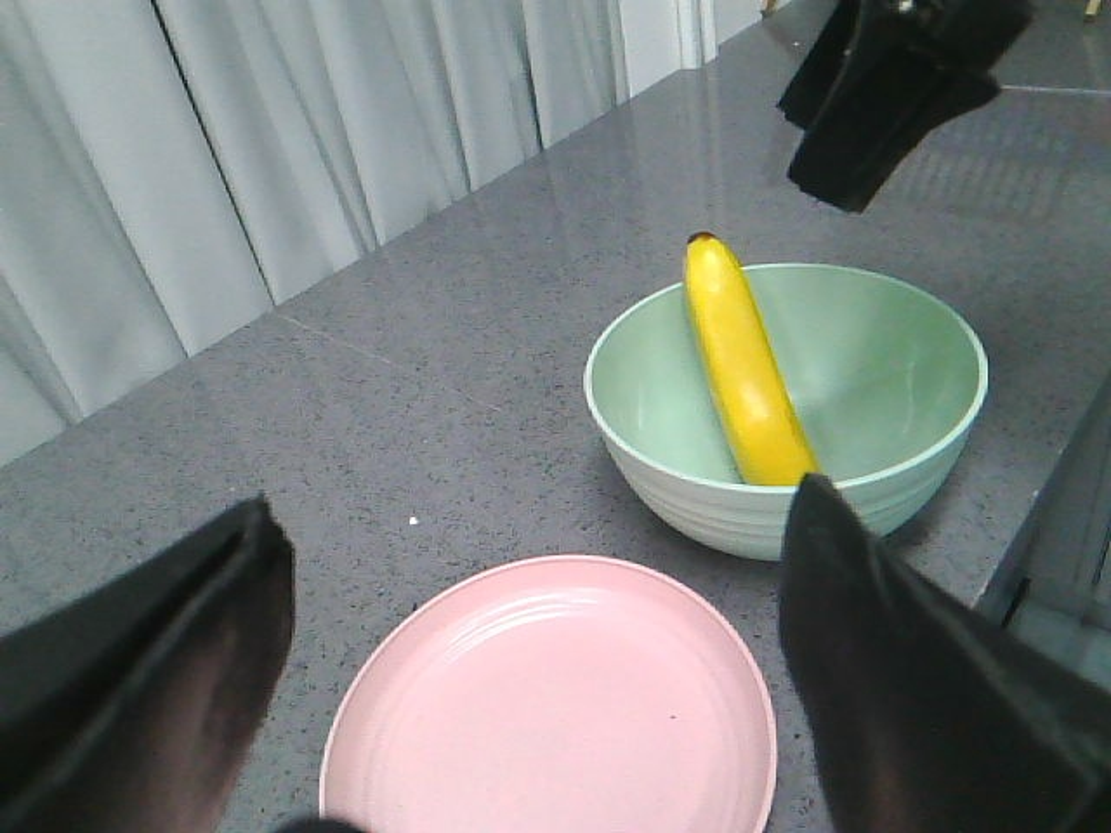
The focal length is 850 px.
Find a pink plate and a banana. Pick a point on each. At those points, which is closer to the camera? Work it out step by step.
Pink plate: pixel (565, 693), depth ≈ 41.0 cm
Banana: pixel (766, 434), depth ≈ 46.0 cm
Depths: 41.0 < 46.0
Closer to the camera: pink plate
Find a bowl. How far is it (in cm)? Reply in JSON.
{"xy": [886, 368], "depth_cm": 49.1}
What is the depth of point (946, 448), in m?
0.370
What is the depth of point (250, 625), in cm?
10.3
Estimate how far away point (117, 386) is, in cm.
72.2
